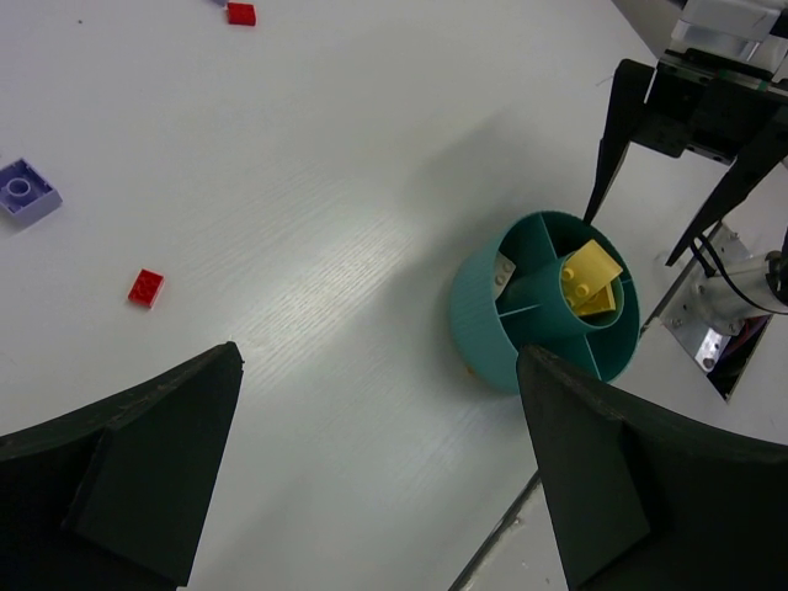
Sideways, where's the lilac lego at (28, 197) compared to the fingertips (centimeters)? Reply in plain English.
Lining my fingers up with the lilac lego at (28, 197) takes a sideways move of 24.6 centimeters left.
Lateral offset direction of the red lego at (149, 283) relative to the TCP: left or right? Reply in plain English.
The red lego at (149, 283) lies to the gripper's left.
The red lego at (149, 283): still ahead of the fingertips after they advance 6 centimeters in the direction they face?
Yes
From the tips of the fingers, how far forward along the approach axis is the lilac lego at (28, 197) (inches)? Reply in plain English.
Looking down the gripper's axis, the fingertips are behind the lilac lego at (28, 197) by 7.2 inches.
